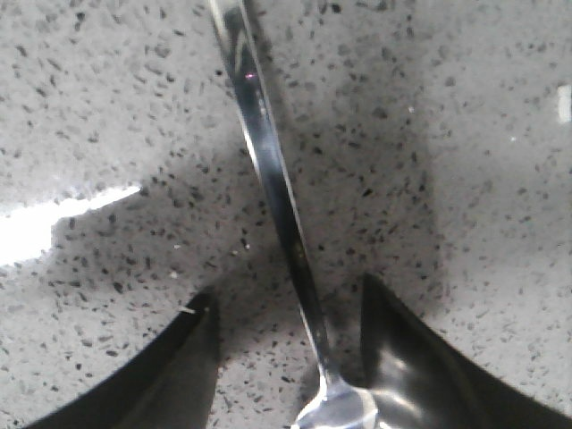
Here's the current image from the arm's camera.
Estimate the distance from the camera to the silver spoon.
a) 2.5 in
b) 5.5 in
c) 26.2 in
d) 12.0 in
b)

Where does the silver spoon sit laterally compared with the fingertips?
0.6 in to the right.

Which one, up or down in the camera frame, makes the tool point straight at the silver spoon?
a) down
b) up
a)

